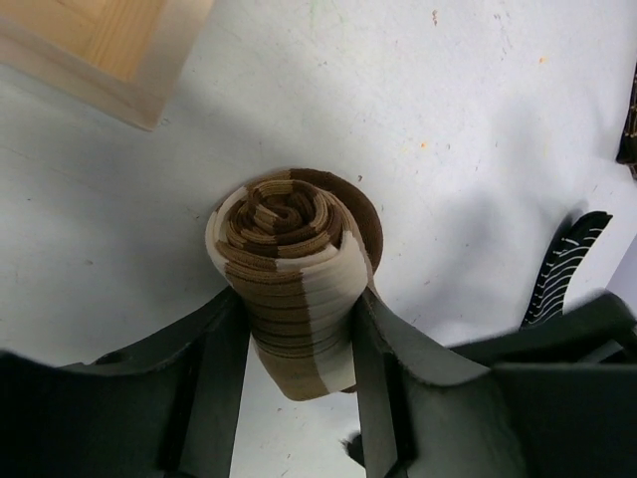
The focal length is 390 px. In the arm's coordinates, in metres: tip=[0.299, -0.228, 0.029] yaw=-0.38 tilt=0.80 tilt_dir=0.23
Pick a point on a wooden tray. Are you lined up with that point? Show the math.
Wooden tray: at (115, 54)
Going straight down, the gripper lands at: (301, 287)
Gap right in the image ≈ -0.053 m
Gap up in the image ≈ 0.081 m
Image right, in the arm's axes = (cos(yaw), sin(yaw)) = (cos(-0.38), sin(-0.38)) = (0.929, -0.371)
Image up, in the arm's axes = (-sin(yaw), cos(yaw)) = (0.371, 0.929)
Move = gap right × image right + gap up × image up = -0.053 × (0.929, -0.371) + 0.081 × (0.371, 0.929) = (-0.019, 0.095) m
New position = tip + move = (0.299, -0.228) + (-0.019, 0.095) = (0.280, -0.133) m
Distance to move = √((-0.019)² + 0.095²) = 0.097 m
Lined up (within 0.02 m)? 0.097 ≥ 0.02, so no
